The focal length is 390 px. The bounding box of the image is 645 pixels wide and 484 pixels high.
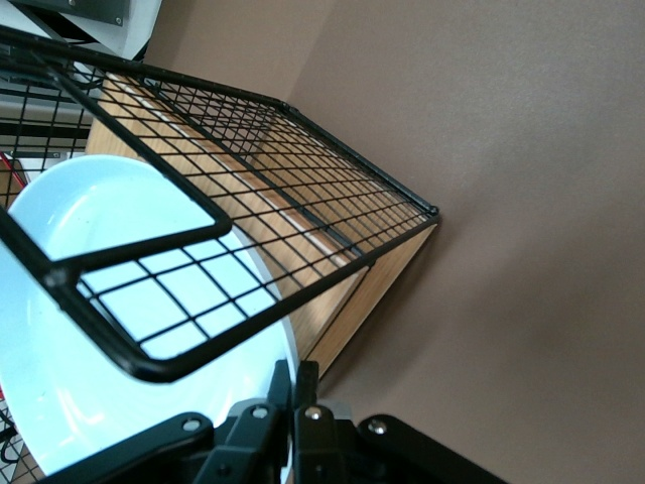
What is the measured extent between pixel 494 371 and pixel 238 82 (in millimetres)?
316

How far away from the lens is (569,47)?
23.2 centimetres

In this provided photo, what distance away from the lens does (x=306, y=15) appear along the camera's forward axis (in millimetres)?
301

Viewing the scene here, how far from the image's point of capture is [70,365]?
8.63 inches

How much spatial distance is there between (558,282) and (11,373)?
1.081ft

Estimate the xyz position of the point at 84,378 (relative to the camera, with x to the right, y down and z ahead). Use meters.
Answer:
(-0.136, 0.076, 0.218)

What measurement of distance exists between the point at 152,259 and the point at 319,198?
0.275ft

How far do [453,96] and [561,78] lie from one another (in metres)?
0.07

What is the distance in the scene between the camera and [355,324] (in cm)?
30.4

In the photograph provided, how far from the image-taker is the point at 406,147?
0.29 metres

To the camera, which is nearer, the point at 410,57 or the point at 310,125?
the point at 410,57

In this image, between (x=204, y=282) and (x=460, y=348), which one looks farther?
(x=460, y=348)

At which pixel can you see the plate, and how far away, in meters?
(100, 206), 0.193 meters

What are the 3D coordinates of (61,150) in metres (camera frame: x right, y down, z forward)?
(-0.228, -0.080, 0.335)

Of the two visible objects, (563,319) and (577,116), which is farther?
(563,319)

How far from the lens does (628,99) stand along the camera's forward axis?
22.4 centimetres

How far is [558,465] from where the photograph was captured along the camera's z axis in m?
0.28

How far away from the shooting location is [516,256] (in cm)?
26.7
